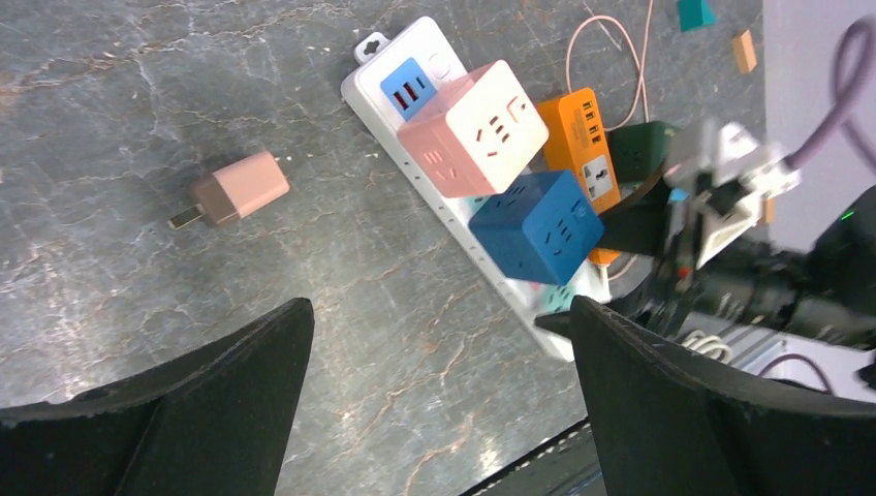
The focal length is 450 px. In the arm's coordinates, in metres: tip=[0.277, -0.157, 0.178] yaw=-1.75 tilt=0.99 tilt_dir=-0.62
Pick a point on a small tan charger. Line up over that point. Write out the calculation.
Small tan charger: at (247, 183)
Spot straight below the gripper: (299, 272)
Error right in the image ≈ -0.039 m
Error up in the image ≈ 0.051 m
Image right, in the arm's axes = (cos(yaw), sin(yaw)) = (cos(-1.75), sin(-1.75)) = (-0.178, -0.984)
Image up, in the arm's axes = (-sin(yaw), cos(yaw)) = (0.984, -0.178)
Move = error right * image right + error up * image up = -0.039 * (-0.178, -0.984) + 0.051 * (0.984, -0.178) = (0.057, 0.029) m
New position = tip + move = (0.277, -0.157) + (0.057, 0.029) = (0.334, -0.128) m
Distance to move = sqrt(0.057^2 + 0.029^2) = 0.064 m
Already lined up (within 0.02 m)? 0.064 >= 0.02, so no
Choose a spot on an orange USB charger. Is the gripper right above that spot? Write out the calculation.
Orange USB charger: at (575, 147)
Spot straight below the gripper: (299, 272)
Error right in the image ≈ 0.226 m
Error up in the image ≈ 0.099 m
Image right, in the arm's axes = (cos(yaw), sin(yaw)) = (cos(-1.75), sin(-1.75)) = (-0.178, -0.984)
Image up, in the arm's axes = (-sin(yaw), cos(yaw)) = (0.984, -0.178)
Move = error right * image right + error up * image up = 0.226 * (-0.178, -0.984) + 0.099 * (0.984, -0.178) = (0.057, -0.240) m
New position = tip + move = (0.277, -0.157) + (0.057, -0.240) = (0.334, -0.397) m
Distance to move = sqrt(0.057^2 + (-0.240)^2) = 0.247 m
Lined up (within 0.02 m)? 0.247 >= 0.02, so no
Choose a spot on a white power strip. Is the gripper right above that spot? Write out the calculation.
White power strip: at (420, 43)
Spot straight below the gripper: (299, 272)
Error right in the image ≈ 0.072 m
Error up in the image ≈ 0.151 m
Image right, in the arm's axes = (cos(yaw), sin(yaw)) = (cos(-1.75), sin(-1.75)) = (-0.178, -0.984)
Image up, in the arm's axes = (-sin(yaw), cos(yaw)) = (0.984, -0.178)
Move = error right * image right + error up * image up = 0.072 * (-0.178, -0.984) + 0.151 * (0.984, -0.178) = (0.136, -0.098) m
New position = tip + move = (0.277, -0.157) + (0.136, -0.098) = (0.413, -0.255) m
Distance to move = sqrt(0.136^2 + (-0.098)^2) = 0.168 m
Lined up (within 0.02 m)? 0.168 >= 0.02, so no
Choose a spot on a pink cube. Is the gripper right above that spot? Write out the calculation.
Pink cube: at (472, 138)
Spot straight below the gripper: (299, 272)
Error right in the image ≈ 0.073 m
Error up in the image ≈ 0.078 m
Image right, in the arm's axes = (cos(yaw), sin(yaw)) = (cos(-1.75), sin(-1.75)) = (-0.178, -0.984)
Image up, in the arm's axes = (-sin(yaw), cos(yaw)) = (0.984, -0.178)
Move = error right * image right + error up * image up = 0.073 * (-0.178, -0.984) + 0.078 * (0.984, -0.178) = (0.064, -0.086) m
New position = tip + move = (0.277, -0.157) + (0.064, -0.086) = (0.341, -0.243) m
Distance to move = sqrt(0.064^2 + (-0.086)^2) = 0.107 m
Lined up (within 0.02 m)? 0.107 >= 0.02, so no
